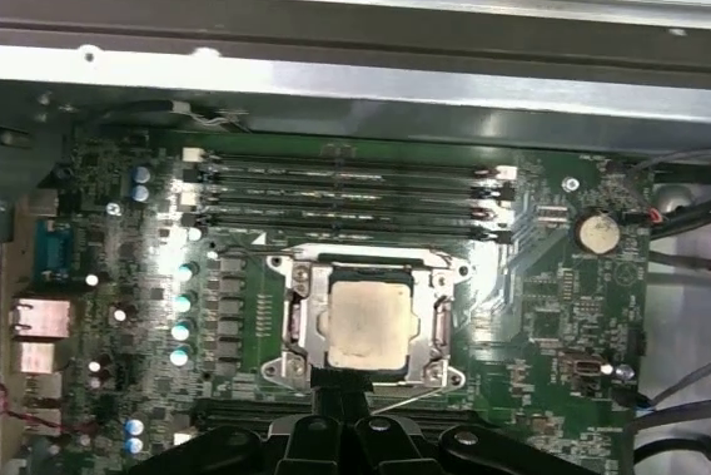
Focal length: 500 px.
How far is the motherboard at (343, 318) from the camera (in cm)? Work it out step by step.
Real span: about 30.4 cm
Edges: (16, 306), (642, 330)
Span in the image = sqrt((642 - 16)^2 + (330 - 306)^2) = 626 px
Distance from the camera = focal length * real span / span in the image = 500 * 30.4 / 626 = 24.3 cm
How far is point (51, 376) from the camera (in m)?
0.23
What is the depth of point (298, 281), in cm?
24.6
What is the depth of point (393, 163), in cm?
24.9
